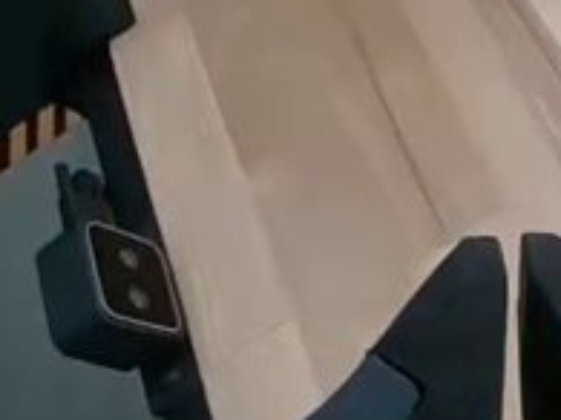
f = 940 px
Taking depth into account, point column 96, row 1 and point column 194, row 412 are twenty-two centimetres apart.
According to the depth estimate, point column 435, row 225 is thirty-five centimetres from the camera.
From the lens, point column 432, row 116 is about thirty-seven centimetres away.
